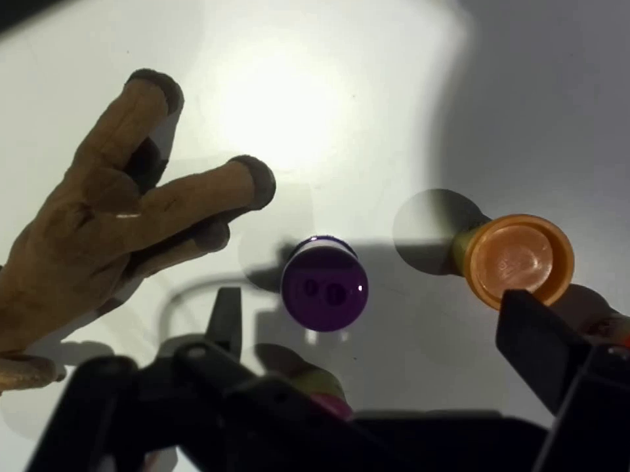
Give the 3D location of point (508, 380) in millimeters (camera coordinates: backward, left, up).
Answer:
(-310, -121, -91)

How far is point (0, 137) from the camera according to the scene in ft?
0.97

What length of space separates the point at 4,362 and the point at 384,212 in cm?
22.6

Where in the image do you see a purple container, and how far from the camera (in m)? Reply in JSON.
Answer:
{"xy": [325, 288], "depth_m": 0.244}

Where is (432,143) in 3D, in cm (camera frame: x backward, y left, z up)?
(-29.4, -7.0, 5.6)

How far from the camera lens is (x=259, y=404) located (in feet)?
0.29

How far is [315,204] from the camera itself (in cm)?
29.9

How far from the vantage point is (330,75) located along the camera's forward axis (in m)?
0.29

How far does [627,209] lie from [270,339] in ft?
0.75

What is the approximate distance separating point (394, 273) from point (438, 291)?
2.9cm

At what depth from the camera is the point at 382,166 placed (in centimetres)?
29.6

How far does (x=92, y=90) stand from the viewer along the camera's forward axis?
29.3cm

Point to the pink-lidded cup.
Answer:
[328, 397]

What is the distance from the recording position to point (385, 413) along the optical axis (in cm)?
31.4

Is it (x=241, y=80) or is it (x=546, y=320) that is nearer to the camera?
(x=546, y=320)

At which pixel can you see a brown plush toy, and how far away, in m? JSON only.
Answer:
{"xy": [75, 243], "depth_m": 0.225}

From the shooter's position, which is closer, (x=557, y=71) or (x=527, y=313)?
(x=527, y=313)

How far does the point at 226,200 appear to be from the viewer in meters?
0.26

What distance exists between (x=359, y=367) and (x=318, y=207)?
4.17 inches

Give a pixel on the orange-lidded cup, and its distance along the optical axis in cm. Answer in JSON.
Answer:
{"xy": [516, 262], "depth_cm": 23.1}
